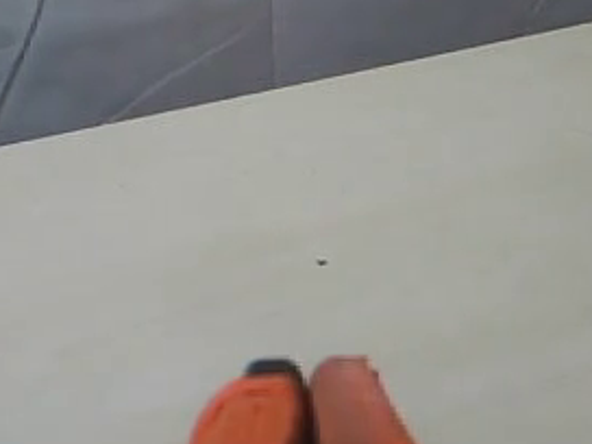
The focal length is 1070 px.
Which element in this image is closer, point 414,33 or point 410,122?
point 410,122

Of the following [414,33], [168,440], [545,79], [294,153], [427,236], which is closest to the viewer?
[168,440]

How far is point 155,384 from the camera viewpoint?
0.533 metres

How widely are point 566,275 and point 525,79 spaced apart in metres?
0.228

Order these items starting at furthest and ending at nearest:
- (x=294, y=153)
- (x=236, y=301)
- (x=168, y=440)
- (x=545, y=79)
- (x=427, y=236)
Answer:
(x=545, y=79) > (x=294, y=153) > (x=427, y=236) > (x=236, y=301) > (x=168, y=440)

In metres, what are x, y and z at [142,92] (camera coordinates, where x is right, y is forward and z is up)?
(-0.127, 0.880, 0.107)

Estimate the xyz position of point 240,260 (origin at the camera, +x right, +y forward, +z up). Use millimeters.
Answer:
(-32, 611, -21)

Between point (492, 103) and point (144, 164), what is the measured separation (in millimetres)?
250

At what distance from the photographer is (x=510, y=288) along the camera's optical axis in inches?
23.28

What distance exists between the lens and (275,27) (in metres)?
0.884

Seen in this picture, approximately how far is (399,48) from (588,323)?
1.424 feet

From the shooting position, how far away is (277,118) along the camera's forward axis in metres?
0.736

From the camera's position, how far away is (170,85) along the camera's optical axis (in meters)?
0.887

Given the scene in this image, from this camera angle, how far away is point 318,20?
35.24 inches

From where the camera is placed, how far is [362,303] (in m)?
0.581

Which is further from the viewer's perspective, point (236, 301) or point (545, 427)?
point (236, 301)

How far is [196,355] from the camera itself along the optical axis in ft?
1.799

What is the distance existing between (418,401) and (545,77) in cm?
35.0

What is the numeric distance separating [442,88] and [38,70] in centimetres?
31.6

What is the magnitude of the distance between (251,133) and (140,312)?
0.188 metres

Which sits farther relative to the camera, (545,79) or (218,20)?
(218,20)

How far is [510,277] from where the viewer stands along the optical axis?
0.600 metres

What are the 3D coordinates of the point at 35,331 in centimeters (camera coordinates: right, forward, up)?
(-13.5, 56.3, -5.7)
